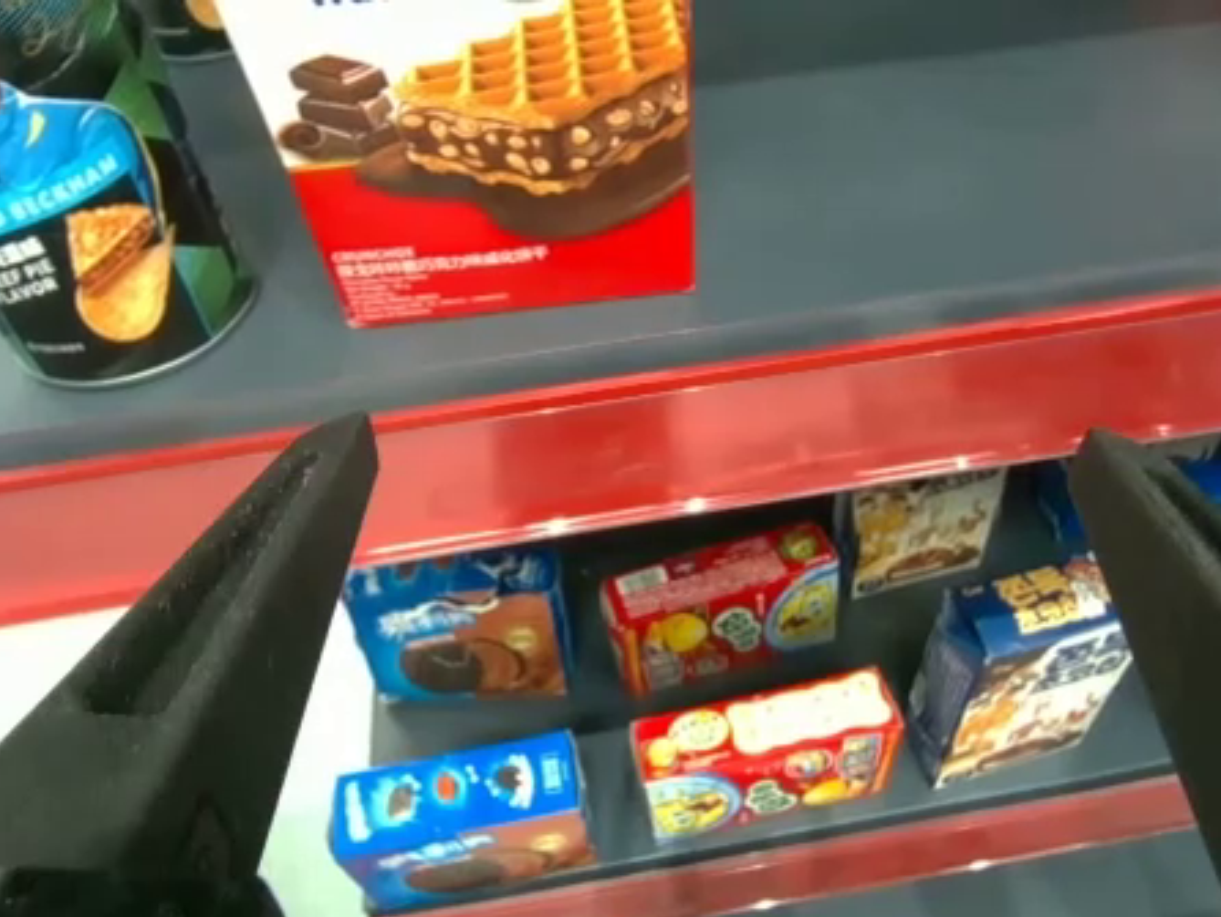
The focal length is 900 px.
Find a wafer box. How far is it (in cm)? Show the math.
Position in the image: (477, 119)
Edge pixels: (285, 164), (688, 157)
Span in pixels = √((688 - 285)² + (164 - 157)²) = 403 px
Real span ≈ 9.3 cm
Depth = focal length · real span / span in pixels = 900 · 9.3 / 403 = 20.8 cm
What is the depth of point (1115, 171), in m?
0.271
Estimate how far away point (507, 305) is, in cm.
24.0
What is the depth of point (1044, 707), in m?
0.510
